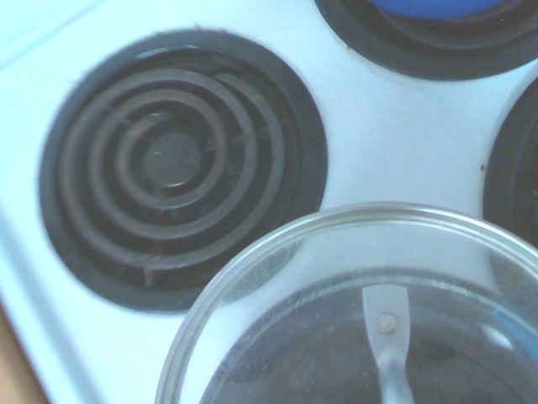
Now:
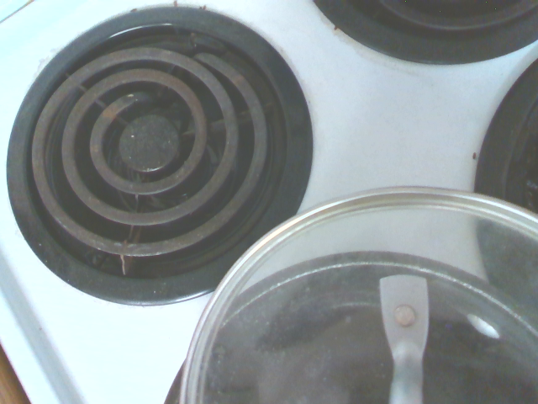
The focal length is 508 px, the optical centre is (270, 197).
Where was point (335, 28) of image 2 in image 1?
[348, 47]
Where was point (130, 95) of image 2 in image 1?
[154, 114]
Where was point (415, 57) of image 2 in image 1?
[424, 75]
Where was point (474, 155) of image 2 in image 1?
[482, 166]
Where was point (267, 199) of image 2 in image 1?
[285, 211]
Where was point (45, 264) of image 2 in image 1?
[75, 275]
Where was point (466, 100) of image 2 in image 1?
[474, 115]
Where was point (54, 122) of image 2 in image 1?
[81, 140]
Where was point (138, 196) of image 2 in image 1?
[162, 210]
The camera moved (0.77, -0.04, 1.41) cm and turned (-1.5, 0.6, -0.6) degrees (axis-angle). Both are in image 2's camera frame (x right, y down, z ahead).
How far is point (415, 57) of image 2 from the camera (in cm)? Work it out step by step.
In image 1: (424, 75)
Lens distortion: small
Corrected for the turn = (424, 75) rotated by (1.5, -0.6, 0.6) degrees = (421, 63)
Disparity in x = 421 − 415 = 6 px, too small to triangulate
Estimated depth ≈ 30.1 cm
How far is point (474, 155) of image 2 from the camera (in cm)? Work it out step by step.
In image 1: (482, 166)
Lens distortion: small
Corrected for the turn = (482, 166) rotated by (1.5, -0.6, 0.6) degrees = (477, 155)
Disparity in x = 477 − 474 = 3 px, too small to triangulate
Estimated depth ≈ 28.9 cm
